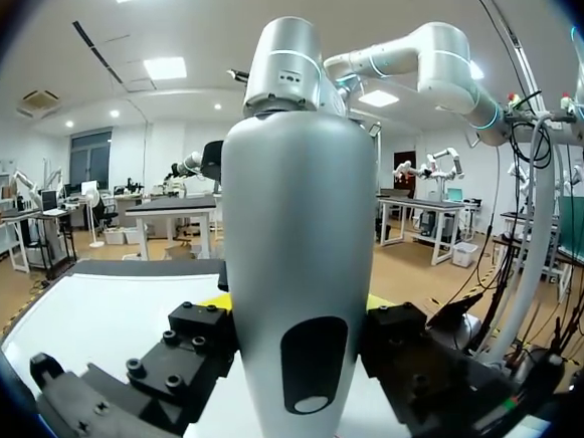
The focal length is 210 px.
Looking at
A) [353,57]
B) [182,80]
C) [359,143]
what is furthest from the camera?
[182,80]

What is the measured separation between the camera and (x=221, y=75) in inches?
103.14

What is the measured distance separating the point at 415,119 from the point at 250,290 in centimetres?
554.7

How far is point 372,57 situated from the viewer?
0.409 m

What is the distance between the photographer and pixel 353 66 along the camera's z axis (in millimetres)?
492

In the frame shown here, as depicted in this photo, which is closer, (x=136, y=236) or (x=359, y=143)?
(x=359, y=143)

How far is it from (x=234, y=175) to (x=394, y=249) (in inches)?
130.59

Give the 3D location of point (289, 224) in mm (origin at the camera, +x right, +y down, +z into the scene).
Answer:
(-1, 2, 61)

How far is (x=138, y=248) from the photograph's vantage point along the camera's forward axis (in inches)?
102.15

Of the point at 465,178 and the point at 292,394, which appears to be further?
the point at 465,178

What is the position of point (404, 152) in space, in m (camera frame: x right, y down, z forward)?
(3.286, -1.955, 5.389)

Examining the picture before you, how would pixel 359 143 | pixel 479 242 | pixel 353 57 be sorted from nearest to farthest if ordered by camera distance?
pixel 359 143
pixel 353 57
pixel 479 242

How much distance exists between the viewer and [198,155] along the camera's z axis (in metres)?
1.428

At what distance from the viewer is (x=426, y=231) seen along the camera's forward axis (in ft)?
10.216

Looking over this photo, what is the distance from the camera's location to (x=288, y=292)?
6.4cm

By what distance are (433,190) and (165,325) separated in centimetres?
603.5

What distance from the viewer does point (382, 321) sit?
7.1 centimetres

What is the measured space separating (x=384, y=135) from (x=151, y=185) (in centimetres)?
623.8

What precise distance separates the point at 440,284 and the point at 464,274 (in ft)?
1.752

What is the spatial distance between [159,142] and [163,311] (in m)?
5.071

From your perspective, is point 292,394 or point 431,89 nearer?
point 292,394

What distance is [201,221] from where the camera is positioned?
1507mm

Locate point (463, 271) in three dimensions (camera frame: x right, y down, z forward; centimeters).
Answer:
(209.3, 66.8, 191.7)
